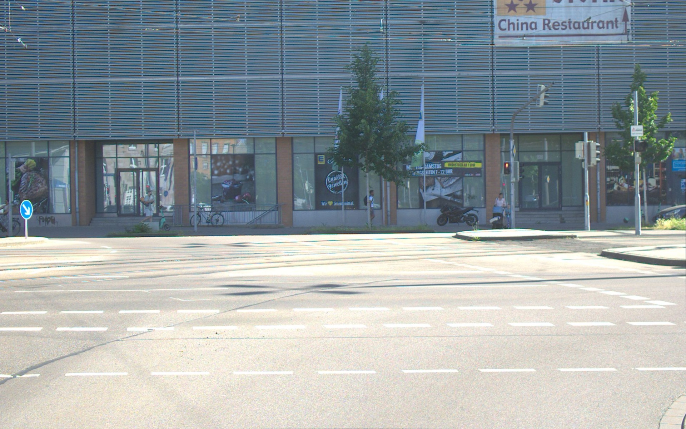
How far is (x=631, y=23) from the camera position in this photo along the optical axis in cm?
6180

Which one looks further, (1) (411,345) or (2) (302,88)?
(2) (302,88)

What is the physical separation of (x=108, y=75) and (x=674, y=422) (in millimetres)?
56959

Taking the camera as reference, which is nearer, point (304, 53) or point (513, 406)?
point (513, 406)

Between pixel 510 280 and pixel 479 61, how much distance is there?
43596 millimetres

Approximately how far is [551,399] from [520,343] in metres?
3.03

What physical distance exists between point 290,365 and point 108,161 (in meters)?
56.5

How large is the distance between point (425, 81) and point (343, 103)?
4.34 metres

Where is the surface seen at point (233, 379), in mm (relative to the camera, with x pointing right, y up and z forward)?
(-871, -1369, 9978)

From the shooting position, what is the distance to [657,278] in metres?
20.1

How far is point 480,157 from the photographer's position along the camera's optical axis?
6293cm

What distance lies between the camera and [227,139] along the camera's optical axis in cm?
6339

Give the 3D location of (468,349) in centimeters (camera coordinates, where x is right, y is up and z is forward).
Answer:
(123, -133, 1175)

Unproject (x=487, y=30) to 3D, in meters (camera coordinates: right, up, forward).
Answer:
(7.44, 9.07, 62.19)

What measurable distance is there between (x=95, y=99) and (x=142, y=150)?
4.16 meters

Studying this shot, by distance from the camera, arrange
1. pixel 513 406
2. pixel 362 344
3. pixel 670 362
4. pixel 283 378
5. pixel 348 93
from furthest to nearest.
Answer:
pixel 348 93 > pixel 362 344 > pixel 670 362 > pixel 283 378 > pixel 513 406

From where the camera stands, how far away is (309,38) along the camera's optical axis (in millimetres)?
62541

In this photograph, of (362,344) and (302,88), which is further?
(302,88)

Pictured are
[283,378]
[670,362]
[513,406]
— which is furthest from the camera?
[670,362]

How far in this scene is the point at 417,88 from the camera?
62341mm

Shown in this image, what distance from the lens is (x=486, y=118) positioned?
204ft

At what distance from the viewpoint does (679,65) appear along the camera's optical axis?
61.9 meters

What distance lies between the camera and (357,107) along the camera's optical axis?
53.9m
